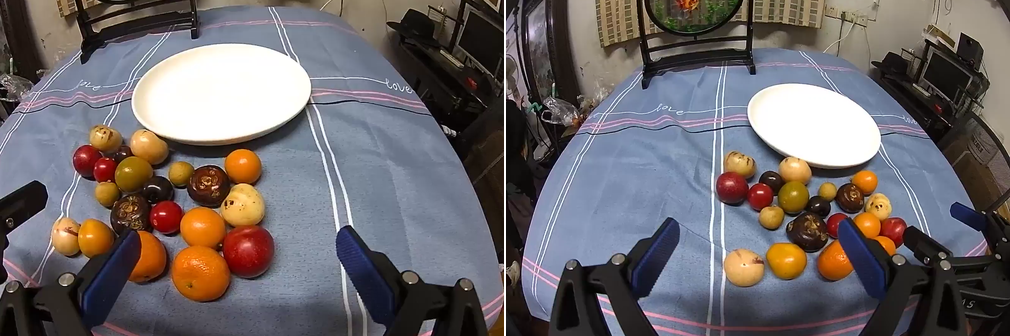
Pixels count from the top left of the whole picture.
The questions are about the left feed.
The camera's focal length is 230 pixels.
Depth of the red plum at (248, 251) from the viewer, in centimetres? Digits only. 15.7
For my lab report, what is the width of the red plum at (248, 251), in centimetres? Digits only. 3.8
